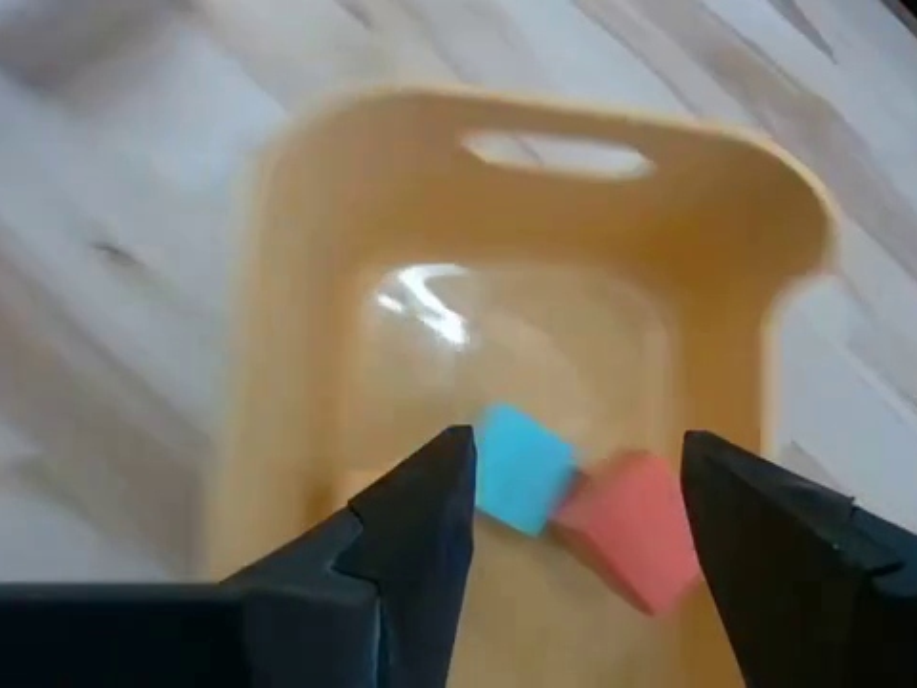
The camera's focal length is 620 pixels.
Q1. How much higher or lower than the tool line is the yellow-orange tray at (554, 115), as seen by the wrist camera in centimeters? A rough figure will do.
A1. 6 centimeters up

Q2. How much higher or lower than the tool line is the salmon-red block at (637, 524), as seen by the wrist camera in centimeters? A rough figure will do.
A2. 4 centimeters down

Q3. How much higher or lower than the tool line is the teal block at (520, 465), as seen by the wrist camera in centimeters? A rough figure will do.
A3. 4 centimeters down

Q4. Moving forward 3 centimeters along where it's aimed, does the hand stay short of the teal block at (520, 465)? Answer yes or no.
A4. Yes

